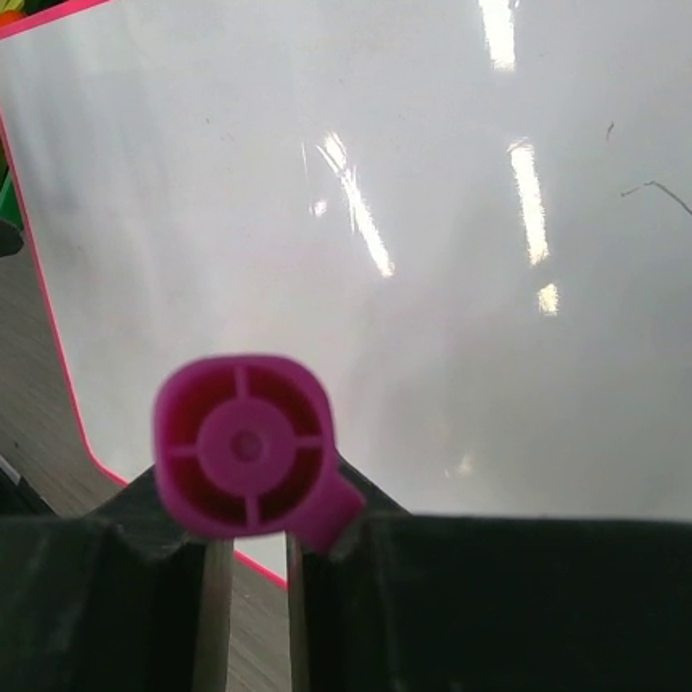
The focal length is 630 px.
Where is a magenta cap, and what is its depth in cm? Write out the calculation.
Position in the image: (243, 428)
Edges: (155, 454), (337, 454)
Apparent size = 337 − 155 = 182 px
Actual size ≈ 1.8 cm
Depth = focal length × actual size / apparent size = 630 × 1.8 / 182 = 6.2 cm
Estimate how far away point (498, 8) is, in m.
0.162
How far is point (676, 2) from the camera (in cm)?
13.5
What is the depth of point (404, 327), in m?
0.219
